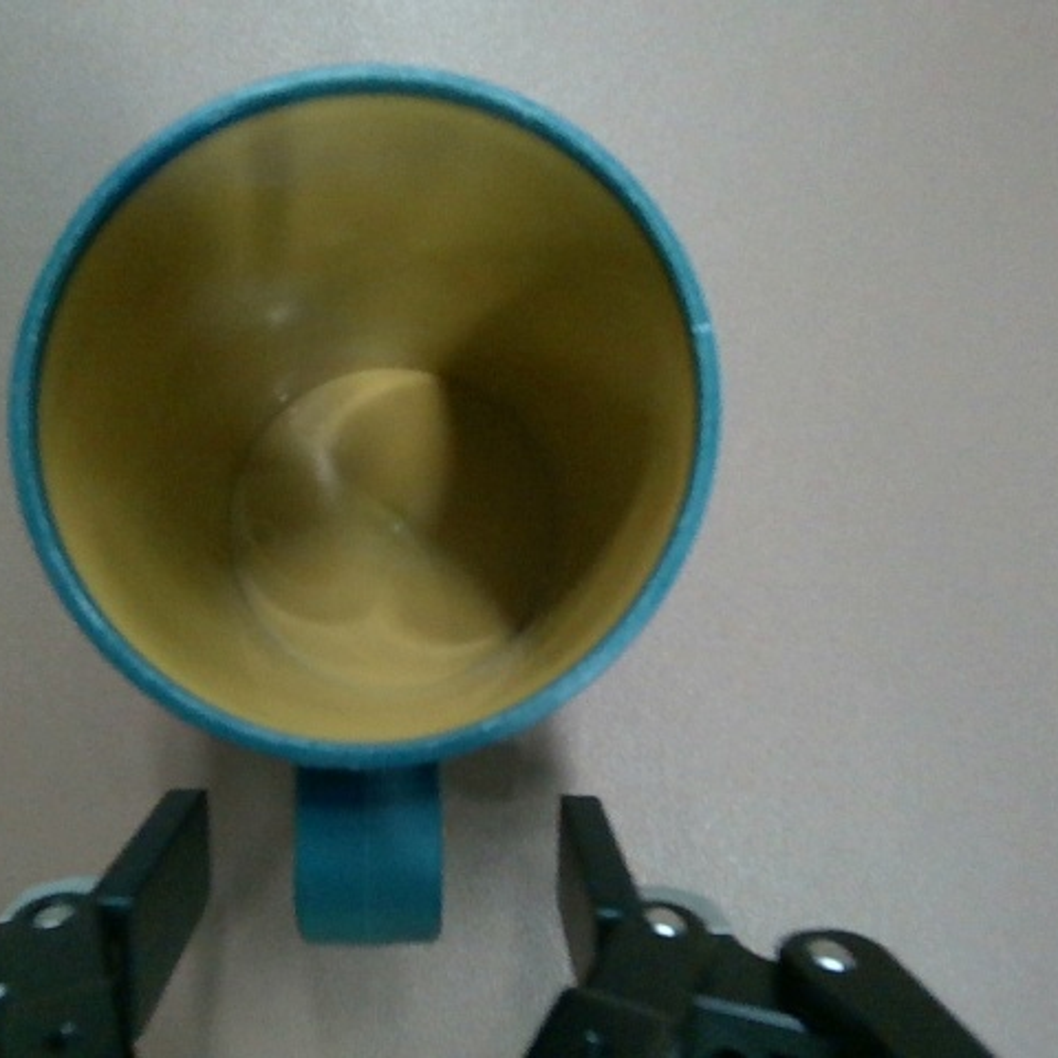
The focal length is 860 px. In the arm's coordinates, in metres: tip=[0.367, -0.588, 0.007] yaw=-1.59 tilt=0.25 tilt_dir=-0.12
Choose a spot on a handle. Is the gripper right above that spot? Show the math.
Handle: pixel (369, 882)
Going straight down, the gripper lands at: (382, 861)
Offset right in the image ≈ 0.002 m
Offset up in the image ≈ 0.011 m (measured in the arm's xy plane; from this camera angle, the point appears below the landing spot)
Image right, in the arm's axes = (cos(yaw), sin(yaw)) = (cos(-1.59), sin(-1.59)) = (-0.019, -1.000)
Image up, in the arm's axes = (-sin(yaw), cos(yaw)) = (1.000, -0.019)
Move = offset right · image right + offset up · image up = 0.002 · (-0.019, -1.000) + 0.011 · (1.000, -0.019) = (0.011, -0.002) m
Goal = tip + move = (0.367, -0.588) + (0.011, -0.002) = (0.378, -0.590) m
Distance to move = √(0.011² + (-0.002)²) = 0.011 m
Lined up (within 0.02 m)? 0.011 < 0.02, so yes
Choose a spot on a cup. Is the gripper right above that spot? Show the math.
Cup: pixel (364, 413)
Going straight down, the gripper lands at: (382, 861)
Offset right in the image ≈ -0.004 m
Offset up in the image ≈ 0.095 m
Image right, in the arm's axes = (cos(yaw), sin(yaw)) = (cos(-1.59), sin(-1.59)) = (-0.019, -1.000)
Image up, in the arm's axes = (-sin(yaw), cos(yaw)) = (1.000, -0.019)
Move = offset right · image right + offset up · image up = -0.004 · (-0.019, -1.000) + 0.095 · (1.000, -0.019) = (0.095, 0.002) m
Goal = tip + move = (0.367, -0.588) + (0.095, 0.002) = (0.462, -0.586) m
Distance to move = √(0.095² + 0.002²) = 0.095 m
Lined up (within 0.02 m)? 0.095 ≥ 0.02, so no
